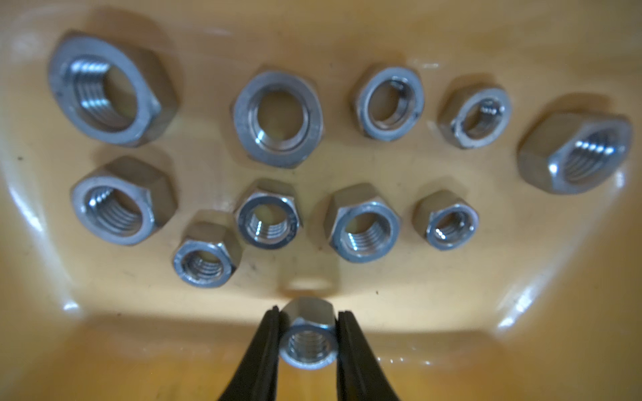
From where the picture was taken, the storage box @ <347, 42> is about 6.3 cm away.
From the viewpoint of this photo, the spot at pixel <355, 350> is 7.4 cm away.
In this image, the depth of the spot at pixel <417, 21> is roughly 6.2 cm.
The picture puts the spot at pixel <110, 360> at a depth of 10.7 cm.
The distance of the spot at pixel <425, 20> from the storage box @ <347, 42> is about 2.2 cm.
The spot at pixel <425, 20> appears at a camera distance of 6.2 cm.
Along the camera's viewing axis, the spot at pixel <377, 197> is 7.4 cm out.
